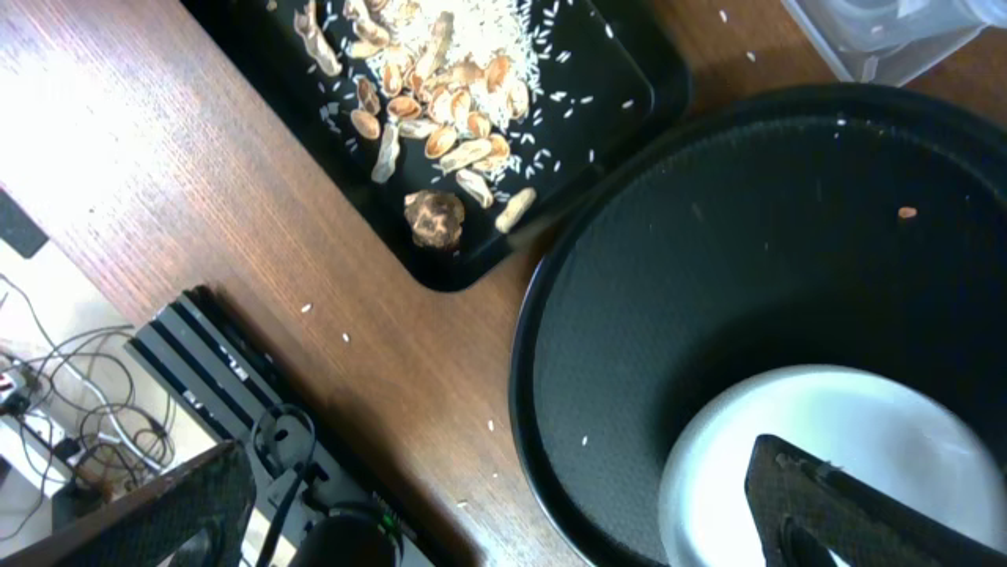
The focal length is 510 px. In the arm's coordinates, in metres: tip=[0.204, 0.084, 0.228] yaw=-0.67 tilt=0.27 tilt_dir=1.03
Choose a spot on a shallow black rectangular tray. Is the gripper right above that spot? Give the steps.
Shallow black rectangular tray: pixel (623, 65)
Where the gripper would land: (517, 268)
Gap right in the picture: about 0.062 m
Gap up in the picture: about 0.123 m
Picture right, in the arm's axes = (cos(yaw), sin(yaw)) = (cos(-0.67), sin(-0.67)) = (0.784, -0.621)
Picture up, in the arm's axes = (-sin(yaw), cos(yaw)) = (0.621, 0.784)
Move = gap right * picture right + gap up * picture up = 0.062 * (0.784, -0.621) + 0.123 * (0.621, 0.784) = (0.125, 0.058) m
New position = tip + move = (0.204, 0.084) + (0.125, 0.058) = (0.329, 0.142) m
Length of the move = sqrt(0.125^2 + 0.058^2) = 0.138 m
Lined up (within 0.02 m)? 0.138 >= 0.02, so no
